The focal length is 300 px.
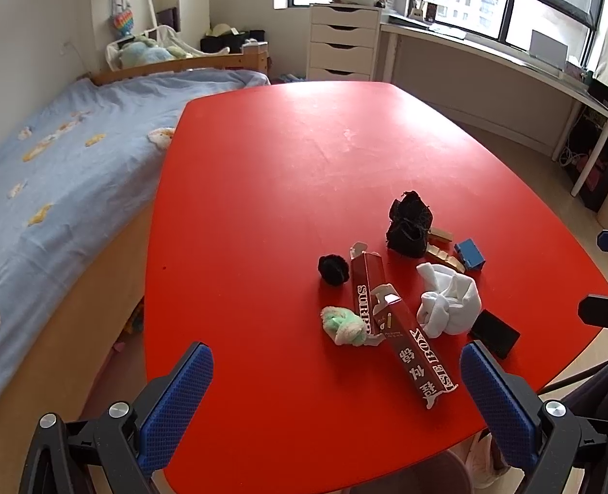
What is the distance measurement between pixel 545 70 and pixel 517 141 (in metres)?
0.59

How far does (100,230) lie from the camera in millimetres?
462

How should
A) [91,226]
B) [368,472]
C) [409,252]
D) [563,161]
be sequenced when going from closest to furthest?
[368,472], [409,252], [91,226], [563,161]

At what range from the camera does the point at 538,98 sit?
1331mm

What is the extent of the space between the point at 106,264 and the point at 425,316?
561mm

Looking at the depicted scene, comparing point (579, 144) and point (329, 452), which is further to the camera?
point (579, 144)

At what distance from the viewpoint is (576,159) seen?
1285 mm

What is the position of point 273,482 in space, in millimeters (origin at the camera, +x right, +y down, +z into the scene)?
(-24, 144, 143)

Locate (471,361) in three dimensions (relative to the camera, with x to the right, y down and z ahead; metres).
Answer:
(0.060, 0.041, 0.089)

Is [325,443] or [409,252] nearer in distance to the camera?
[325,443]

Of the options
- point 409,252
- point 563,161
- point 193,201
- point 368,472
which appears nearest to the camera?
point 368,472

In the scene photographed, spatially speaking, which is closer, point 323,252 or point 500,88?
point 323,252

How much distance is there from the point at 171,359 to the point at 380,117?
0.51 m

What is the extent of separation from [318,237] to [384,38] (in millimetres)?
1410

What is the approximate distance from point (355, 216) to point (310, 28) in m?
1.38

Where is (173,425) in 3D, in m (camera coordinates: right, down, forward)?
(-0.043, 0.054, 0.075)

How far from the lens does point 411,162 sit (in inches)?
15.41

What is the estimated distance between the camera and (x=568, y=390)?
55.2 centimetres

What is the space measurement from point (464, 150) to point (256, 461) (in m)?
0.51

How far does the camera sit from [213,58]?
866 millimetres

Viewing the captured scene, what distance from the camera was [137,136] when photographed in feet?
1.95

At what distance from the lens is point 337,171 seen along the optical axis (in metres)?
0.37

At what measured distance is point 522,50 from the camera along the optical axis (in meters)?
1.28
